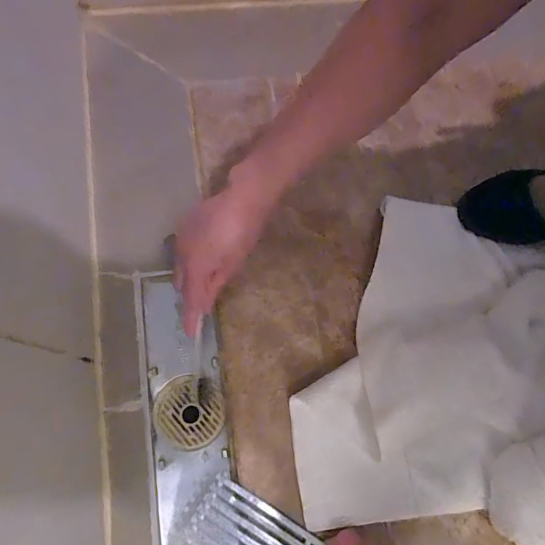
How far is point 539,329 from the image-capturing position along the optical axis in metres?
0.410

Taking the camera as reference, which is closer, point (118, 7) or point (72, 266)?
point (72, 266)

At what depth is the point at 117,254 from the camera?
466 millimetres

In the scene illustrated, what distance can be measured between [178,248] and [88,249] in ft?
0.312

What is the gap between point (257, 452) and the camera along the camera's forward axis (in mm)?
403

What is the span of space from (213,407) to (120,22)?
51.1 centimetres

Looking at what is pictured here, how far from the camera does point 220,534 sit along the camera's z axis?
1.223 feet

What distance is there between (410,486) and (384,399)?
3.50 inches

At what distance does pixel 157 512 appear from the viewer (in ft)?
1.326

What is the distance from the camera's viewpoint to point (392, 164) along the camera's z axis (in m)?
0.502

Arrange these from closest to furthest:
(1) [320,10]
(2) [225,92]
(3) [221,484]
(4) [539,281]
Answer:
(3) [221,484] → (4) [539,281] → (2) [225,92] → (1) [320,10]

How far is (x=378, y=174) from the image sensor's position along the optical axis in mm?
498

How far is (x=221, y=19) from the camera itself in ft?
1.948

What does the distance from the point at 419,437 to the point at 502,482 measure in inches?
3.39

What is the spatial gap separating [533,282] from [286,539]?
0.346 meters

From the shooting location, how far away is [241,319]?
441 millimetres

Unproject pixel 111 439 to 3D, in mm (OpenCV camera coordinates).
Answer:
(-156, 162, 411)

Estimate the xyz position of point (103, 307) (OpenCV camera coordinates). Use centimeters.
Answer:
(-18.0, 3.7, 45.2)

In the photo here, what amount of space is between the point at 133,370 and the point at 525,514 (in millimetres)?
383

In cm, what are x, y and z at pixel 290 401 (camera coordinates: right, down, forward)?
(1.8, 12.4, 40.7)

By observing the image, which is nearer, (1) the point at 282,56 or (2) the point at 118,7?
(2) the point at 118,7

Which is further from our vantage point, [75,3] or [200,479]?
[75,3]

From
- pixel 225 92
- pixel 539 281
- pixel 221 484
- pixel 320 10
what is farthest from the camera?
pixel 320 10
